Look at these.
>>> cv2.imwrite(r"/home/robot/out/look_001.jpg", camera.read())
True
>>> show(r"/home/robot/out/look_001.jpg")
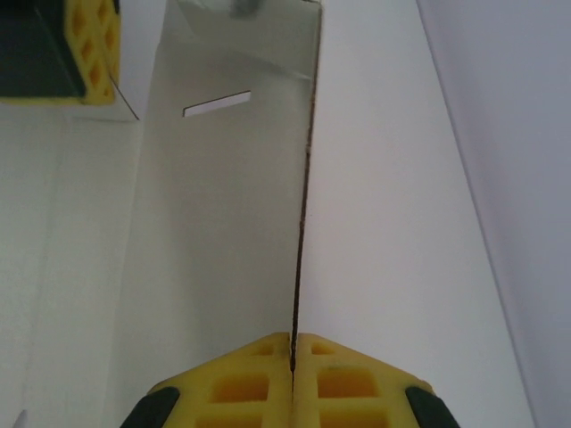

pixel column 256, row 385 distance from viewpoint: 0.072 metres
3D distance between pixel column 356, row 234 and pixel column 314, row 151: 0.090 metres
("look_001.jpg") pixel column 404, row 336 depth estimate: 0.358 metres
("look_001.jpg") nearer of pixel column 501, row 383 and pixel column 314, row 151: pixel column 314, row 151
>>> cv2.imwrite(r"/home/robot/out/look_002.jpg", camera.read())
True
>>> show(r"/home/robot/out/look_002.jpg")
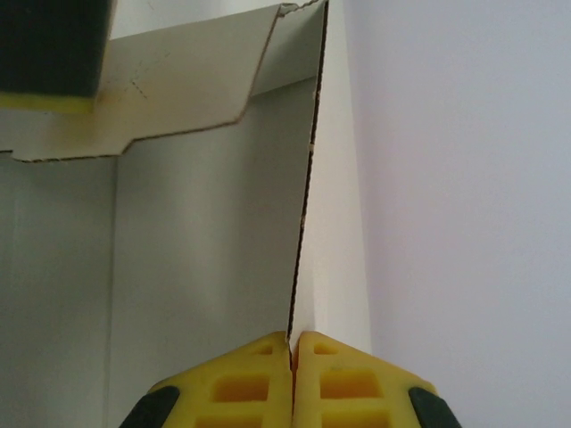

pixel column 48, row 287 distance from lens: 0.126 metres
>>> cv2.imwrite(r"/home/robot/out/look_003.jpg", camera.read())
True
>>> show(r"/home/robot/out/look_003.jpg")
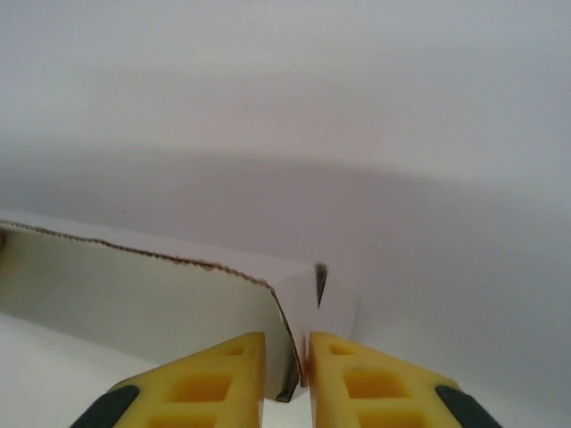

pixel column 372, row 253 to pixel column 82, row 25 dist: 0.375 metres
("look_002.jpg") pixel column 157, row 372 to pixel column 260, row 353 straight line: 0.091 metres
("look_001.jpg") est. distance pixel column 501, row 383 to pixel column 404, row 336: 0.218 metres
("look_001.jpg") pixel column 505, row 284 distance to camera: 0.536 metres
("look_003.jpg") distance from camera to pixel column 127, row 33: 0.329 metres
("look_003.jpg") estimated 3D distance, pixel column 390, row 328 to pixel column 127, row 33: 0.344 metres
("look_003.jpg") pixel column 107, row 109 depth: 0.305 metres
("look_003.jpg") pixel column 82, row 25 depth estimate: 0.357 metres
